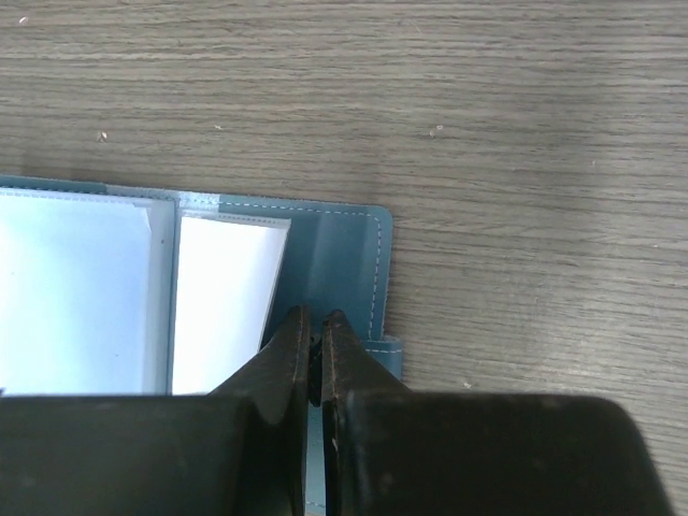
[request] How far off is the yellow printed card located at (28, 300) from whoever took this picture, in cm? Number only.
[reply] Not in the image
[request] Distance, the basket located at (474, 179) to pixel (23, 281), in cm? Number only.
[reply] No basket visible
